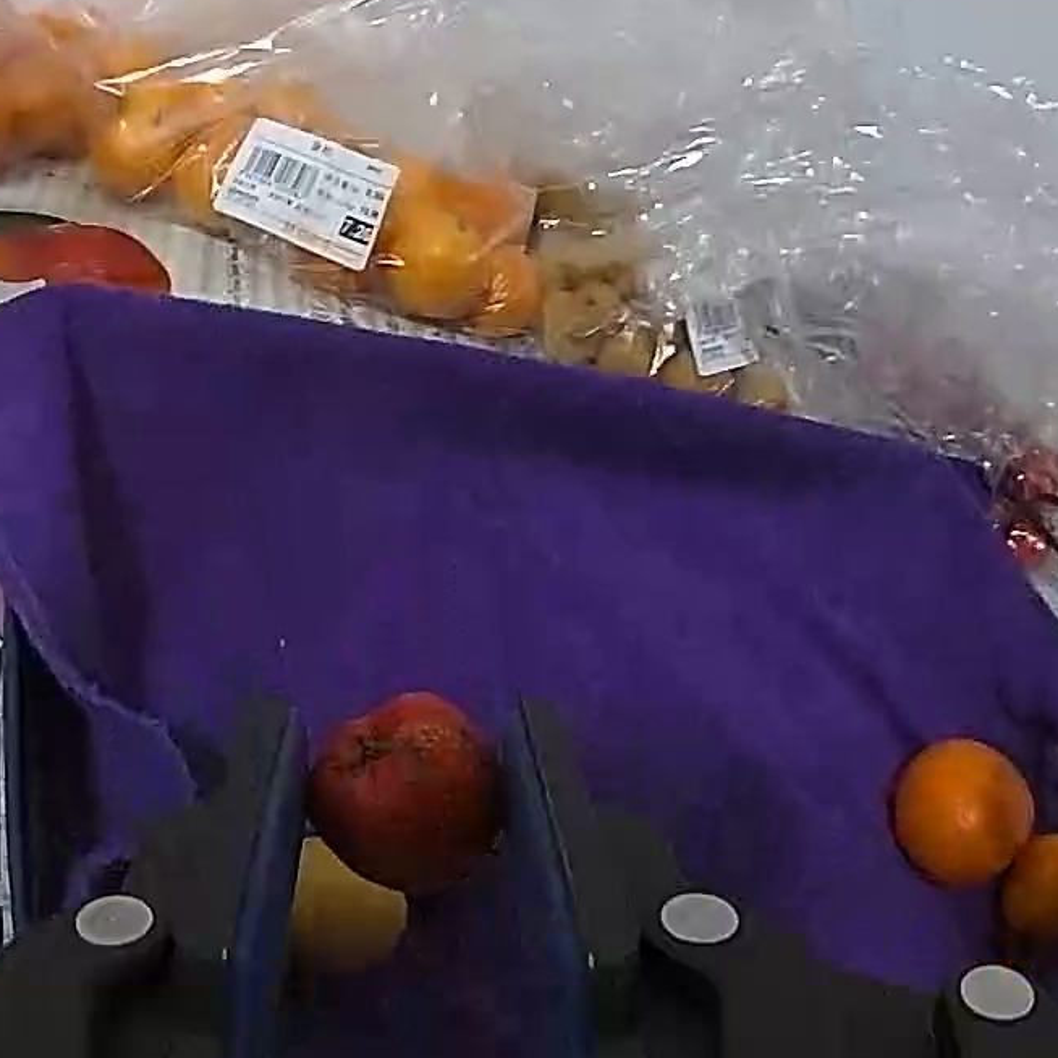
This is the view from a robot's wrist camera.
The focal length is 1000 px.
<question>If the image were mistakenly rotated a full 360 degrees, which side of centre would the purple towel @ (206, 503) land on, right or left?</question>
<answer>left</answer>
<question>To retreat from the purple towel @ (206, 503), should a gripper at the image's centre head right or left in the picture?</question>
<answer>right</answer>
